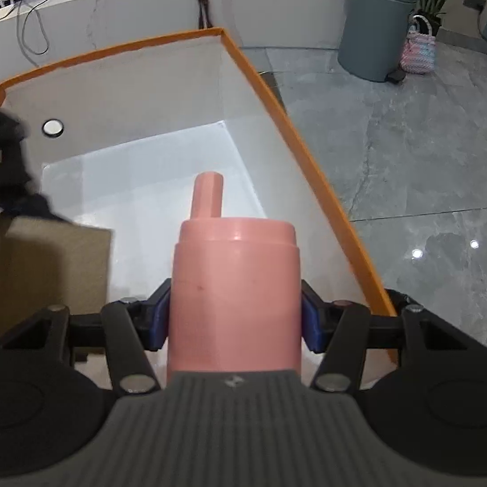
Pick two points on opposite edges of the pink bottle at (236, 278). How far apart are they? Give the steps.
Real size ≈ 4.4 cm
Edge pixels: (172, 276), (300, 281)
Size in pixels = √((300 − 172)² + (281 − 276)²) = 128 px
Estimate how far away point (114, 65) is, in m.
0.261
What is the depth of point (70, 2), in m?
0.968
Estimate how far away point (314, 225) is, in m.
0.189
